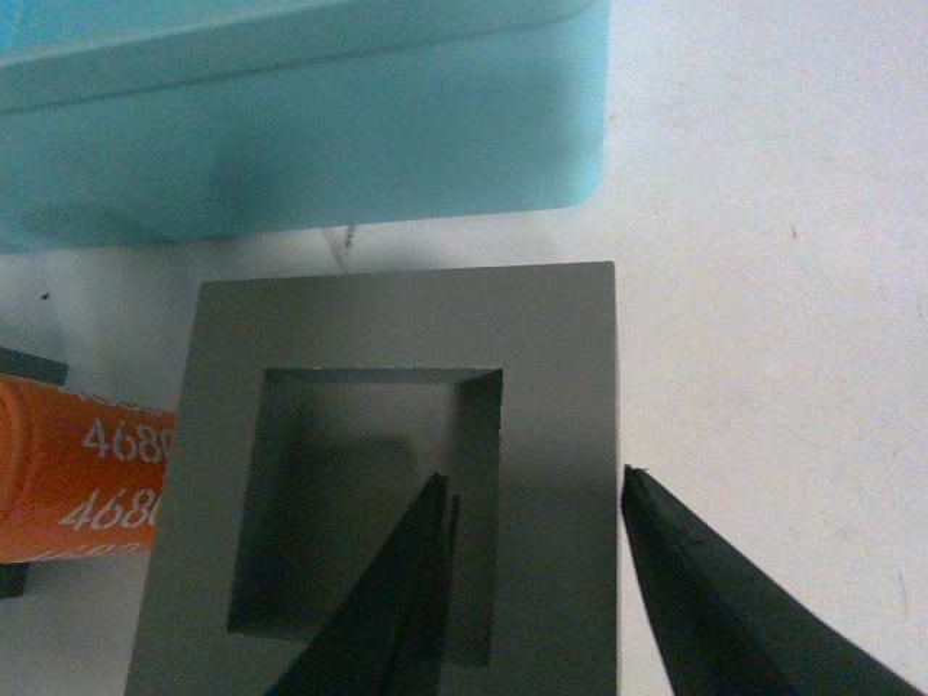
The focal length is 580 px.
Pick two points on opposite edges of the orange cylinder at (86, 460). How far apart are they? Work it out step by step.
Actual size ≈ 4.5 cm
Opposite edges: (86, 556), (87, 395)
Size in the image = √((87 − 86)² + (556 − 395)²) = 161 px
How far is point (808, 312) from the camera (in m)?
0.173
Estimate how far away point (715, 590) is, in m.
0.070
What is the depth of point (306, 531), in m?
0.119
